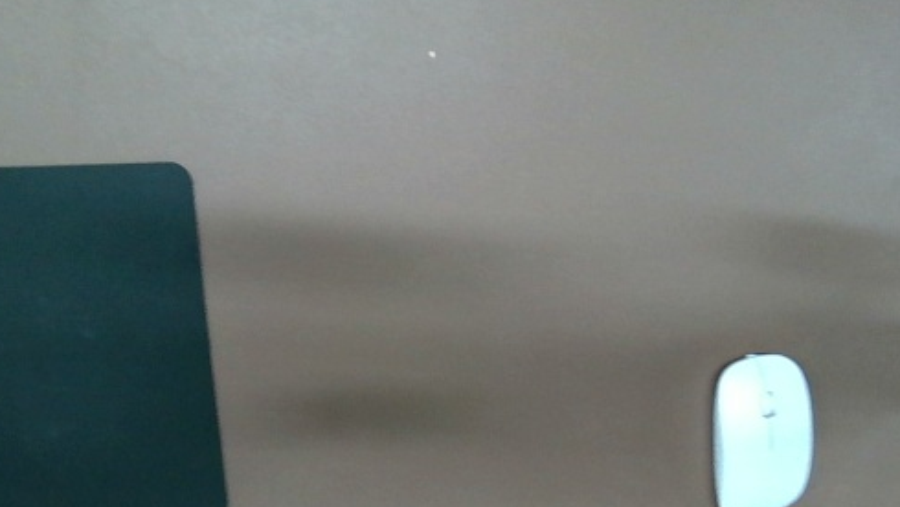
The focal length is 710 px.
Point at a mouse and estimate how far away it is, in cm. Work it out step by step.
Location: (763, 434)
Opposite edges: (711, 437), (814, 437)
Apparent size = 814 - 711 = 103 px
Physical size: about 6.6 cm
Depth = focal length * physical size / apparent size = 710 * 6.6 / 103 = 45.5 cm
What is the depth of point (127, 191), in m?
0.362
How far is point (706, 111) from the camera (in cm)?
38.3
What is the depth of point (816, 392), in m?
0.444
